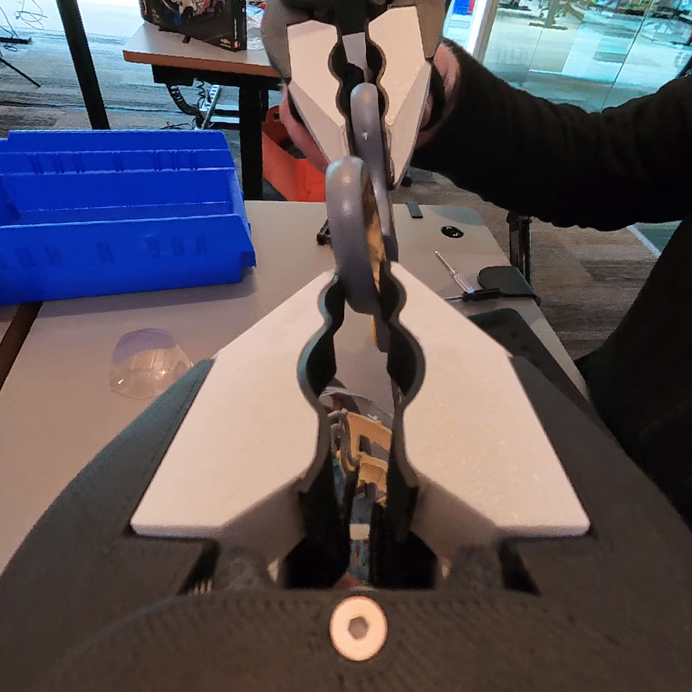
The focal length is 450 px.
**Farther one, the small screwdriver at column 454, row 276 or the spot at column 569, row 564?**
The small screwdriver at column 454, row 276 is the farther one.

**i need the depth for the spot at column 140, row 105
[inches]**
That's 104.5 inches.

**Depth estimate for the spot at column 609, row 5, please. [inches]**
Roughly 108.5 inches from the viewpoint.

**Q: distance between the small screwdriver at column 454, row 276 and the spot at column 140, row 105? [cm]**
283.2 centimeters

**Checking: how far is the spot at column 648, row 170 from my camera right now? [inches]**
That's 15.7 inches.

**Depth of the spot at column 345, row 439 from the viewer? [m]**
That's 0.268 meters.

